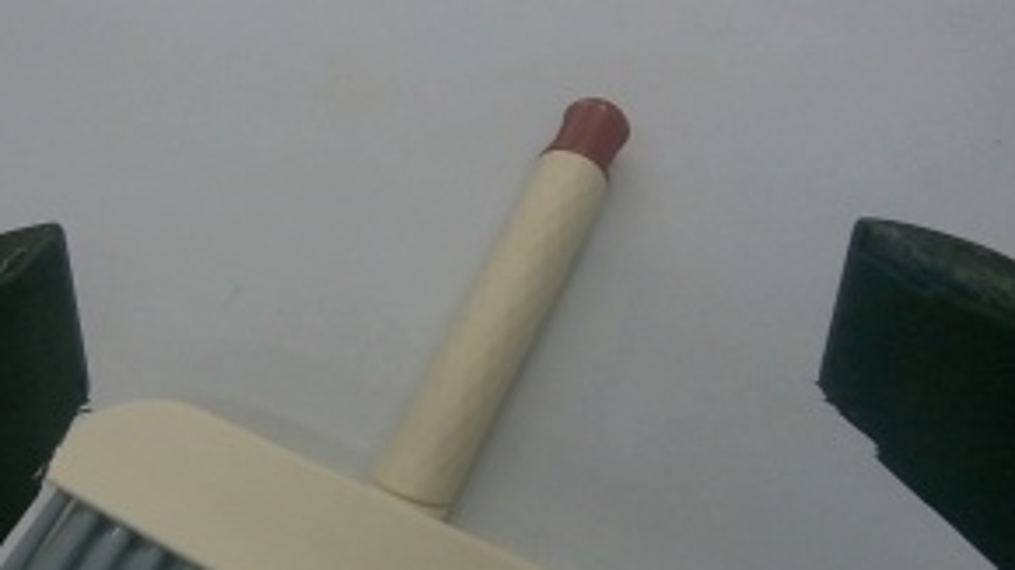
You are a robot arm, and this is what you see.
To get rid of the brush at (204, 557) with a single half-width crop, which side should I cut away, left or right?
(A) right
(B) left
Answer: B
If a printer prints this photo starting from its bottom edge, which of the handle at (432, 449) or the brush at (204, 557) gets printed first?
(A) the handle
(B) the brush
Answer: B
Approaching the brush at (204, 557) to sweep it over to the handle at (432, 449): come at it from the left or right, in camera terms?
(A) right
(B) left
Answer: B
